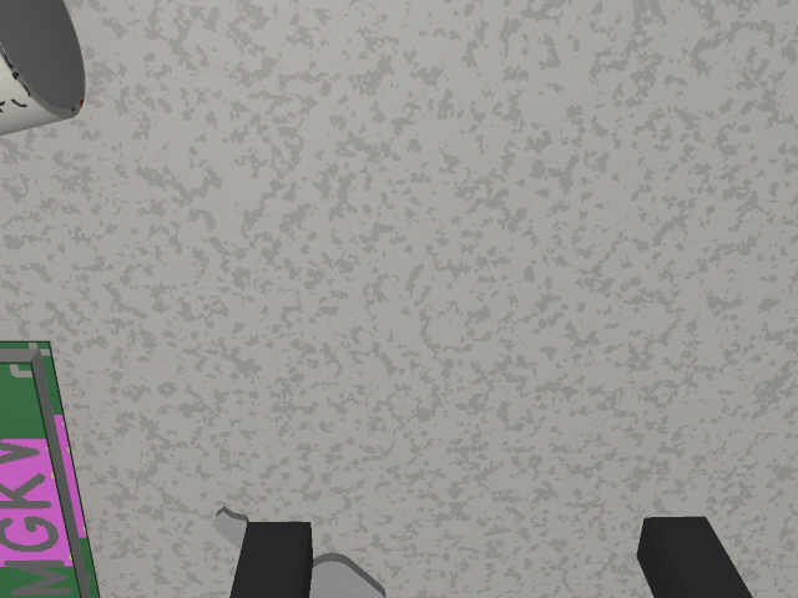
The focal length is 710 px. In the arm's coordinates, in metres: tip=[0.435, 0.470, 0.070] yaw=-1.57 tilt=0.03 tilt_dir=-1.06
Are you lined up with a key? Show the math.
Key: pixel (327, 566)
Going straight down, the gripper lands at: (459, 454)
Gap right in the picture: about -0.034 m
Gap up in the picture: about -0.033 m
Picture right, in the arm's axes = (cos(yaw), sin(yaw)) = (cos(-1.57), sin(-1.57)) = (0.001, -1.000)
Picture up, in the arm's axes = (-sin(yaw), cos(yaw)) = (1.000, 0.001)
Move = gap right * picture right + gap up * picture up = -0.034 * (0.001, -1.000) + (-0.033) * (1.000, 0.001) = (-0.033, 0.034) m
Goal = tip + move = (0.435, 0.470) + (-0.033, 0.034) = (0.402, 0.504) m
Distance to move = sqrt((-0.033)^2 + 0.034^2) = 0.047 m
Lined up (within 0.02 m)? 0.047 >= 0.02, so no
